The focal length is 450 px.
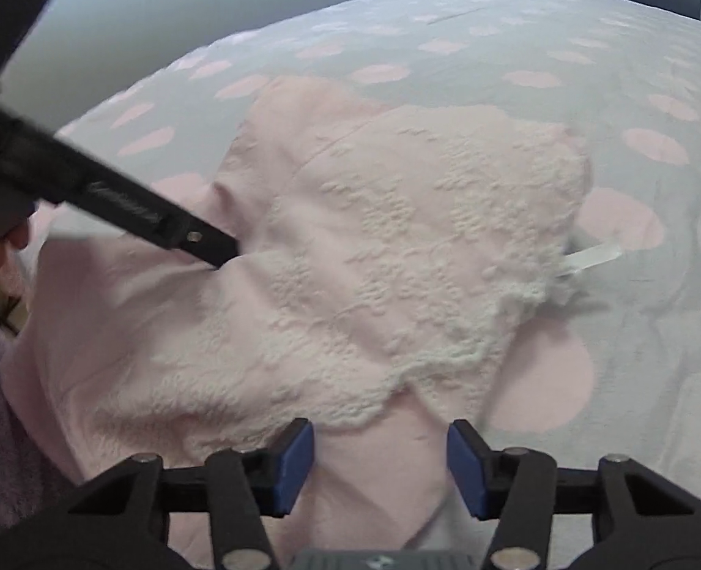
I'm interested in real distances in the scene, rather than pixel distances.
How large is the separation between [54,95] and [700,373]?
1.752 metres

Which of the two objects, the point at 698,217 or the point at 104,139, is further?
the point at 104,139

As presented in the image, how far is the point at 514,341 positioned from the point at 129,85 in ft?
5.552

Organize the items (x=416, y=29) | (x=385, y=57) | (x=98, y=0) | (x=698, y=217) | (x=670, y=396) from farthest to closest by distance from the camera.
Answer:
(x=98, y=0)
(x=416, y=29)
(x=385, y=57)
(x=698, y=217)
(x=670, y=396)

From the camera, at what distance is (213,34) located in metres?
1.576

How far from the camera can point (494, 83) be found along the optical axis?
47.1cm

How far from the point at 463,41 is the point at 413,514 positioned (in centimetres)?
67.2

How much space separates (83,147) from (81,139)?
0.157ft

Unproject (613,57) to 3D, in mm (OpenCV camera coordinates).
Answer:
(387, -355, 551)

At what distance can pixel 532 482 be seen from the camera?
7.6 cm

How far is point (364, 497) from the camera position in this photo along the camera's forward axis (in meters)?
0.136

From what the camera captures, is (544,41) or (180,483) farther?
(544,41)

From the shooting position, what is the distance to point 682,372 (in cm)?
18.1

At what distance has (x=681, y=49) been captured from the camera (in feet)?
2.027

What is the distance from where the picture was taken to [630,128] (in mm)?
371

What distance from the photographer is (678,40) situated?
26.74 inches

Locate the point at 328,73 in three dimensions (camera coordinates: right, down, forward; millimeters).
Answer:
(-32, -275, 554)

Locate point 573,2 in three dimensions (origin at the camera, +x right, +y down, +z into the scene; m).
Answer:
(0.553, -0.747, 0.920)

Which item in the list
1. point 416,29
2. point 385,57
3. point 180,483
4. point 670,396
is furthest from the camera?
point 416,29

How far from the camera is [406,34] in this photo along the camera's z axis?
67.4 cm

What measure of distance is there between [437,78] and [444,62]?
2.76 inches

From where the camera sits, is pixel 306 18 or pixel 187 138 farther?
pixel 306 18

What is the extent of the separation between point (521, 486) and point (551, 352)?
14.5cm
